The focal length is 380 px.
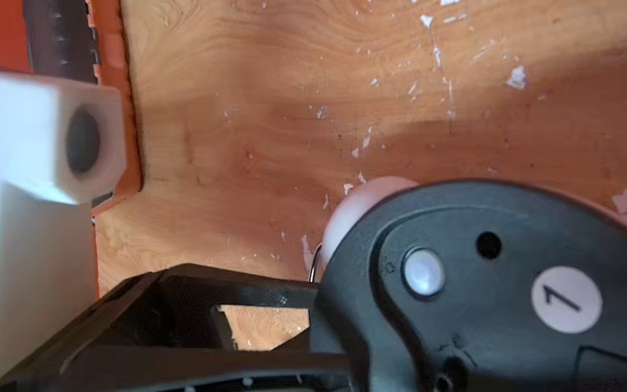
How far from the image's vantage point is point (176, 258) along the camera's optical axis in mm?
369

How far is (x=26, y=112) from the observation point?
107 mm

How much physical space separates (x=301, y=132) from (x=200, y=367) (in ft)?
0.45

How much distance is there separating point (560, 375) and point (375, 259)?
53mm

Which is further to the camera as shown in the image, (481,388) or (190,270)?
(190,270)

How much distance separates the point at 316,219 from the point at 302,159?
0.03 metres

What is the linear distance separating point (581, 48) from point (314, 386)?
12.8 centimetres

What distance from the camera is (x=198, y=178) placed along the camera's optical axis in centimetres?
32.3

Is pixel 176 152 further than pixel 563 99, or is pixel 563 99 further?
pixel 176 152

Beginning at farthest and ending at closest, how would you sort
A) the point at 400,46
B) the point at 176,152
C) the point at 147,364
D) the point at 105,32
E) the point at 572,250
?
the point at 105,32 → the point at 176,152 → the point at 400,46 → the point at 147,364 → the point at 572,250

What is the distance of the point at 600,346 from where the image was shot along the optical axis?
0.07 meters

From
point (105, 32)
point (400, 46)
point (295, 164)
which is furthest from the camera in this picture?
point (105, 32)

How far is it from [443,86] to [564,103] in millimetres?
46

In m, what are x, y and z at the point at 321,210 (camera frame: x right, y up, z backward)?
(0.005, -0.008, -0.208)

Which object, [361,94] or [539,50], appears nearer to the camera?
[539,50]

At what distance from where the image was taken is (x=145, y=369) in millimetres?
111

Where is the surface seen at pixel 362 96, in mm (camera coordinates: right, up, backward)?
(24, 43, -184)

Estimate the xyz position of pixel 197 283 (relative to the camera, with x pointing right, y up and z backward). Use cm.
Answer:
(-5.0, -3.6, -16.9)

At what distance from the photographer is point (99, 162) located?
125 mm

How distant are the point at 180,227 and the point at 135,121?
0.449ft

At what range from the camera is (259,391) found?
0.11 meters

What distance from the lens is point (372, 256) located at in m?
0.11

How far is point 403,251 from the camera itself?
10.2cm
